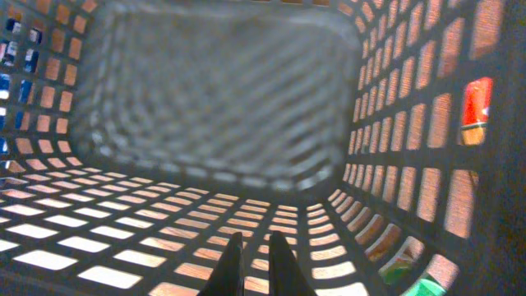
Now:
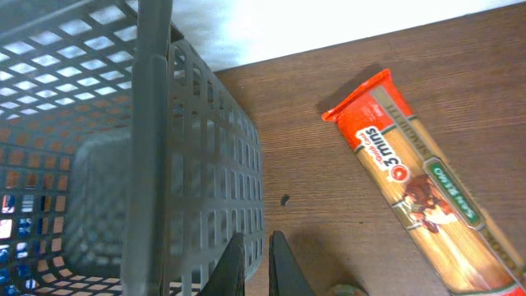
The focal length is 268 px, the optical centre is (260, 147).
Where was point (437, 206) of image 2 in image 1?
out of view
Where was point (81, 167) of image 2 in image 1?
[102, 36]
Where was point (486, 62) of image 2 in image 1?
out of view
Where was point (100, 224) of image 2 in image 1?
[123, 115]
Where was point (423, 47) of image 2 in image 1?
out of view
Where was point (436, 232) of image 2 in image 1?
out of view
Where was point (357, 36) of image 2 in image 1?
out of view
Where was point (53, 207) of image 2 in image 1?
[62, 77]
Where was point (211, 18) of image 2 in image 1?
out of view
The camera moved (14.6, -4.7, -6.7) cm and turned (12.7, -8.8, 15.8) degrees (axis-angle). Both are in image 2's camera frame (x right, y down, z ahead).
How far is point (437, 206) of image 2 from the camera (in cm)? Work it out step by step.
Same point in image 1: out of view, so can't triangulate
Estimated depth ≈ 27.2 cm
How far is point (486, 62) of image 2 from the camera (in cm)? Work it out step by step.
Same point in image 1: out of view, so can't triangulate
Estimated depth ≈ 32.0 cm
